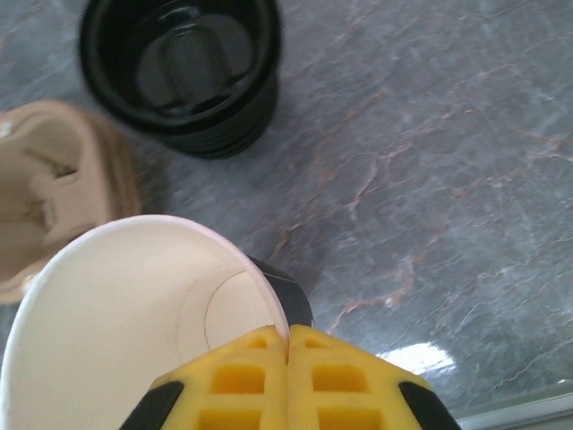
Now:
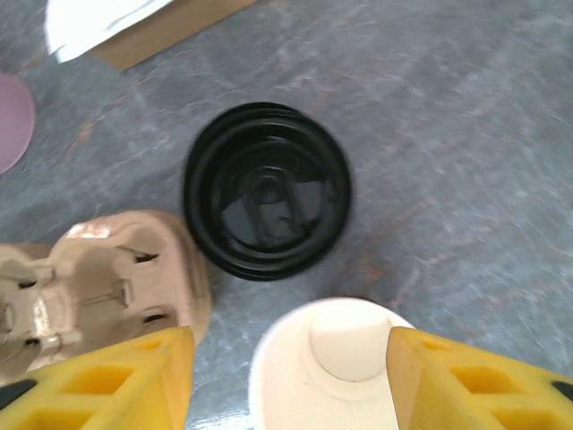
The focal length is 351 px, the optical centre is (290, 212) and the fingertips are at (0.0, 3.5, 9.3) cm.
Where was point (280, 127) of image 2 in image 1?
out of view
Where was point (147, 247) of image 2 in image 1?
[64, 154]
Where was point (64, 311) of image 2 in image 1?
out of view
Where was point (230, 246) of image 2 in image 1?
[140, 104]
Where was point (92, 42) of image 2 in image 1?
out of view
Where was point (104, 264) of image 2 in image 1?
[17, 182]
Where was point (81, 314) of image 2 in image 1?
out of view
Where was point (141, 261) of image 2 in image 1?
[62, 175]
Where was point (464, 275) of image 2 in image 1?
[425, 168]
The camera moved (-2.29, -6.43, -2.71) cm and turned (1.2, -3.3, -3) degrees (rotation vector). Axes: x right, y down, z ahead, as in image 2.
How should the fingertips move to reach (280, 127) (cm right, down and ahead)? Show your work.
Same point in image 1: out of view, so can't triangulate
Depth by eye ≈ 19.6 cm
Right of the camera = (x - centre x) * depth / focal length = (280 - 290) * 19.6 / 351 = -0.6 cm
Down from the camera = (y - centre y) * depth / focal length = (127 - 212) * 19.6 / 351 = -4.7 cm
From the fingertips = (right, down, depth) - fingertips = (-0.6, -4.7, 19.6) - (0.0, 3.5, 9.3) = (-0.6, -8.2, 10.3) cm
Would closing now pinch that exact spot? no
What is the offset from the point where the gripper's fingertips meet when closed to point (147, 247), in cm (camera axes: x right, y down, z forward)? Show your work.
Same point in image 1: (64, 154)
Lens distortion: small
Corrected for the turn = (64, 154) rotated by (-1.2, 3.3, 3) degrees = (95, 153)
Parallax in y = 153 - 247 = -94 px
Pixels from centre = 153 - 212 = -59 px
Depth = (focal length * move down - pixels from centre * move ahead) / parallax = (351 * (-6.43) - (-59) * (-2.71)) / (-94) = (-2256.93 - 159.89) / (-94) = -2416.82 / (-94) = 25.7 cm
Right of the camera = (x - centre x) * depth / focal length = (147 - 290) * 25.7 / 351 = -10.5 cm
Down from the camera = (y - centre y) * depth / focal length = (247 - 212) * 25.7 / 351 = 2.6 cm
From the fingertips = (right, down, depth) - fingertips = (-10.5, 2.6, 25.7) - (0.0, 3.5, 9.3) = (-10.5, -0.9, 16.4) cm
Would closing now pinch that exact spot? no
